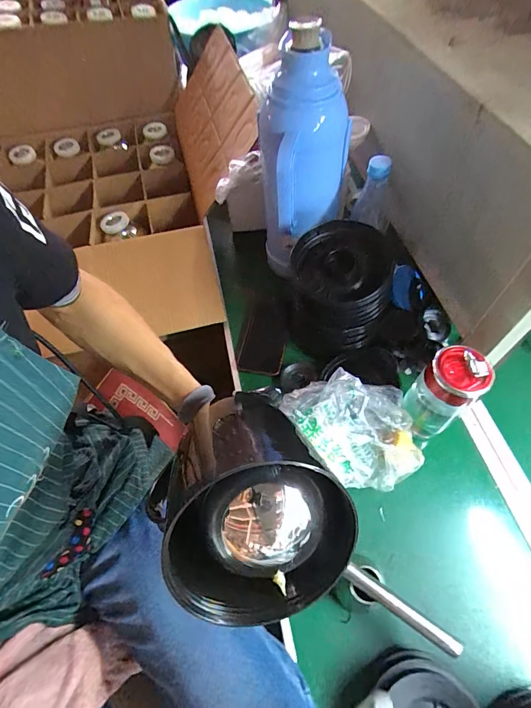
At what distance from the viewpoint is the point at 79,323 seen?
413 mm

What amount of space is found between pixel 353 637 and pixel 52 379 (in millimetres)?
442

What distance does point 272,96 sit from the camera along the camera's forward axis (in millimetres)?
480

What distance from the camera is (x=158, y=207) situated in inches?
30.00

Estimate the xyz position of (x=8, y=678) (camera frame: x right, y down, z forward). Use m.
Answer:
(-0.256, 0.323, 0.358)

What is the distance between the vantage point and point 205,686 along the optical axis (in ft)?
1.06

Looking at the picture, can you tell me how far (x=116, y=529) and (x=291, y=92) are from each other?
60.4 cm

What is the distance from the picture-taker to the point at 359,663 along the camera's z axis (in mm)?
414

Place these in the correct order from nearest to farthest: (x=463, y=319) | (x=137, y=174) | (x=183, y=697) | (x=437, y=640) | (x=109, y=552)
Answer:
(x=183, y=697) → (x=437, y=640) → (x=109, y=552) → (x=463, y=319) → (x=137, y=174)

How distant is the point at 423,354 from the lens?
0.60m

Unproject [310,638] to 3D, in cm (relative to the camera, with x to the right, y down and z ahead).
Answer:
(5.5, 34.3, 43.4)

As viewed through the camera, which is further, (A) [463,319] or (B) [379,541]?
(A) [463,319]

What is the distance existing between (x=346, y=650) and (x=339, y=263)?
489 mm

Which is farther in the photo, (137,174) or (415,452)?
(137,174)

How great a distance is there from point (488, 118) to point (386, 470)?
18.44 inches

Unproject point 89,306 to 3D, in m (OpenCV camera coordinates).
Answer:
(-0.200, -0.054, 0.409)

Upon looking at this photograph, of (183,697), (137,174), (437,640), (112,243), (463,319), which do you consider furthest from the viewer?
(137,174)

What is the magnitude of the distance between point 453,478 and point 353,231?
385 mm

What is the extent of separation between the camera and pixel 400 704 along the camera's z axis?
35.7cm

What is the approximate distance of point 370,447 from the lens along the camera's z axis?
458 mm

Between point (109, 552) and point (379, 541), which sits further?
point (379, 541)

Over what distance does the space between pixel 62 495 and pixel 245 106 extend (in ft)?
2.33

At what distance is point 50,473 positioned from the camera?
0.36 meters
